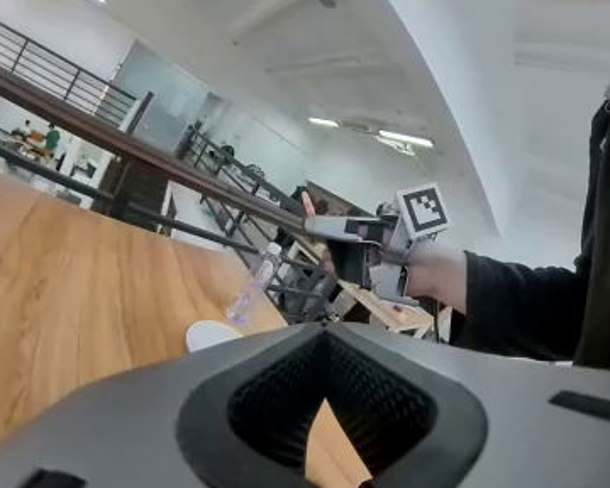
Identify whichever of the surface at <295, 9> and the surface at <163, 68> lies farther from the camera. Answer in a sentence.
As for the surface at <295, 9> and the surface at <163, 68>, the farther away is the surface at <163, 68>.

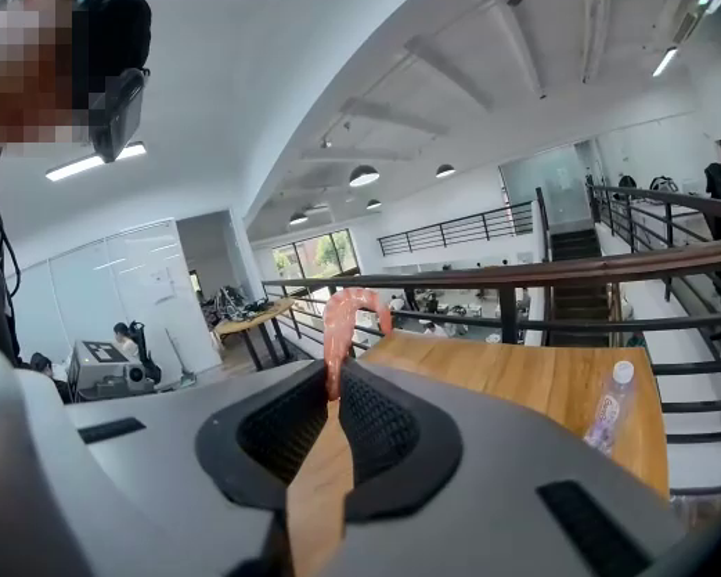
Identify whichever of the surface at <414, 100> and the surface at <462, 193> lies farther from the camera. Answer in a sentence.
As for the surface at <414, 100> and the surface at <462, 193>, the farther away is the surface at <462, 193>.

